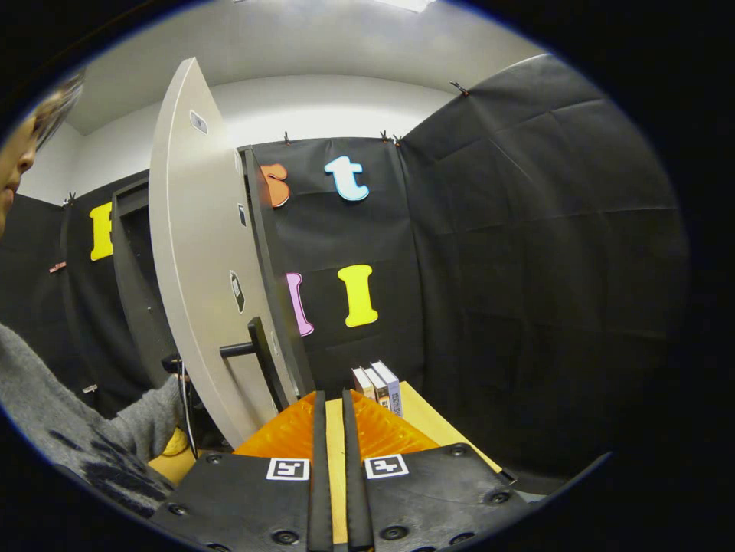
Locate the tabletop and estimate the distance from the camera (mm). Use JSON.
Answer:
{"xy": [424, 418], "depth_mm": 666}

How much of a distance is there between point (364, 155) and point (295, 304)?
879 millimetres

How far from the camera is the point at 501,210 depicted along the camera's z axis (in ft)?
2.389

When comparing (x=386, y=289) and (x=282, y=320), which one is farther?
(x=386, y=289)

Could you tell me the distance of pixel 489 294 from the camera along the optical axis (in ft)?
2.768

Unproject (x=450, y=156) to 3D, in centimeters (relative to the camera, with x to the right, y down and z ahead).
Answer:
(35.7, -54.1, 85.1)

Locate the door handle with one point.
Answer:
(252, 349)

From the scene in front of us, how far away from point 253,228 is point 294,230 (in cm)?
57.8

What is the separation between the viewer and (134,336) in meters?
0.344

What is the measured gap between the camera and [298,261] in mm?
982

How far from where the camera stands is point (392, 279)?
111.9 cm

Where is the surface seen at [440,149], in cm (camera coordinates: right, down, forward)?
(33.4, -60.1, 88.8)

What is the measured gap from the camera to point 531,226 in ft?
2.096

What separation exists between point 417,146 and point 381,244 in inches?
22.85

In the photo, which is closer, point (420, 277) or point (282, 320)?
point (282, 320)

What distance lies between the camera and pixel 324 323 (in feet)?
3.341

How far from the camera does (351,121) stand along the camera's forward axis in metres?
1.117

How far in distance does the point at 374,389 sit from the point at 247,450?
0.598 meters

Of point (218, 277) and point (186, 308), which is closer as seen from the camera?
point (186, 308)
